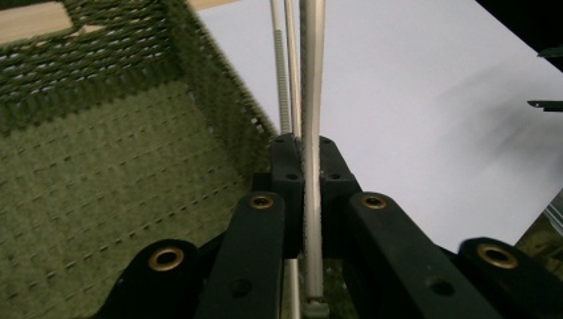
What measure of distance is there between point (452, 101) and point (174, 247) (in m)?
0.487

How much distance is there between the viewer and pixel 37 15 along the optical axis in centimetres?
32.2

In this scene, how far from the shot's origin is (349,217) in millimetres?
77

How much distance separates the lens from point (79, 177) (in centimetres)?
27.5

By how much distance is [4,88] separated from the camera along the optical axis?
27.7cm

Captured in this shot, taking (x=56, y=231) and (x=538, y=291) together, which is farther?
(x=56, y=231)

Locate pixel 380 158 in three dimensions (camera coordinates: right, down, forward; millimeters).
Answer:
(125, -1, 365)

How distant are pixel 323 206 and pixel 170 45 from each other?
1.069 ft

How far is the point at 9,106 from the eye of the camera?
28.8 centimetres

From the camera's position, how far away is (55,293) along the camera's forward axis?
0.232m

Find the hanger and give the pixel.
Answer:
[312, 133]

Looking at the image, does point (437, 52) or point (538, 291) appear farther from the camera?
point (437, 52)

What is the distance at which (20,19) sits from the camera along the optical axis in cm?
31.6

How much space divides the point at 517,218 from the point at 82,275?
49.2 centimetres

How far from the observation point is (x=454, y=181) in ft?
1.232

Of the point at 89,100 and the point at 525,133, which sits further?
the point at 525,133

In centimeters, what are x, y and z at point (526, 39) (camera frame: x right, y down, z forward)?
(52.6, -25.9, 61.5)

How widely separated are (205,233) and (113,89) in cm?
19.4
